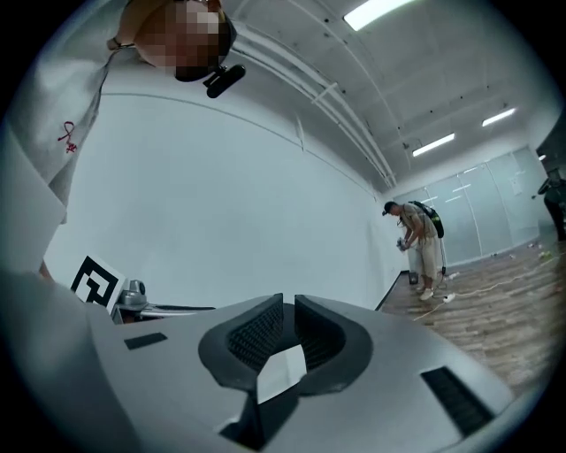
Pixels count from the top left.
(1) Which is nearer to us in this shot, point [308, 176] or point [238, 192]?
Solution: Point [238, 192].
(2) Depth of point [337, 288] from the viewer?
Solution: 1061mm.
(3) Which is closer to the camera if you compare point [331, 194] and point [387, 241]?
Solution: Point [331, 194].
